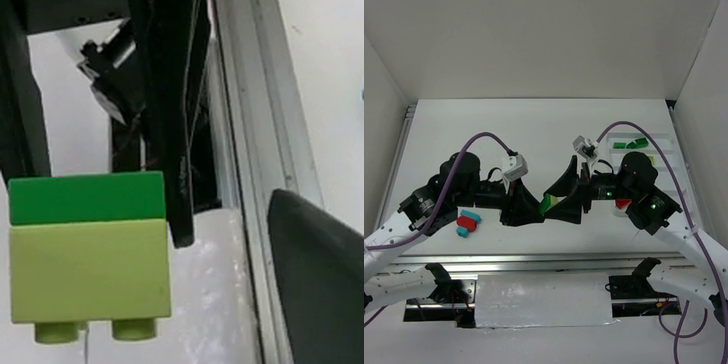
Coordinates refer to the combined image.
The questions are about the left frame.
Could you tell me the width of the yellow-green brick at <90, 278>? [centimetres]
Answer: about 1.8 cm
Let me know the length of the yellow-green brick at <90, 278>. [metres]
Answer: about 0.031 m
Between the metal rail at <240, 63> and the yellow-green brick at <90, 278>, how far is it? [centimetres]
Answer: about 53.5 cm
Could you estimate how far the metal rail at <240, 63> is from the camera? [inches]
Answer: about 25.1 in
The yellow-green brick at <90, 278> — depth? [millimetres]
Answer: about 123 mm
